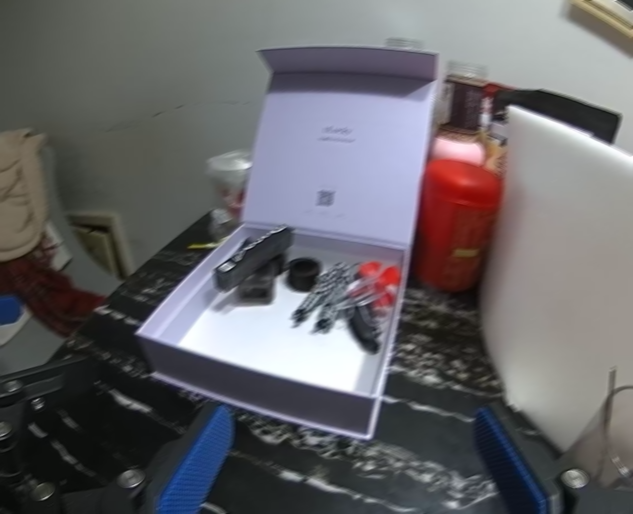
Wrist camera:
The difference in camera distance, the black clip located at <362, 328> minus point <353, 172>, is -7.3 cm.
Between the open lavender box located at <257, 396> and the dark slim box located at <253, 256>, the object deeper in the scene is the dark slim box.
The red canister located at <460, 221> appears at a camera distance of 36.8 cm.
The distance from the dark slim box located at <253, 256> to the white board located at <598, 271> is 33.1 cm.
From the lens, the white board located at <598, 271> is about 18.6 cm away.
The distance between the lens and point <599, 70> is 37.2 cm.
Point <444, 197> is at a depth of 36.8 cm.
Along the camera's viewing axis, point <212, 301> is 41.0 cm out.
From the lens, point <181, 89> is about 65.7 cm away.
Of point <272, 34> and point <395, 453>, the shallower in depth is point <395, 453>.
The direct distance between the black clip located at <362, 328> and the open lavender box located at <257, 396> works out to 12.9 cm.
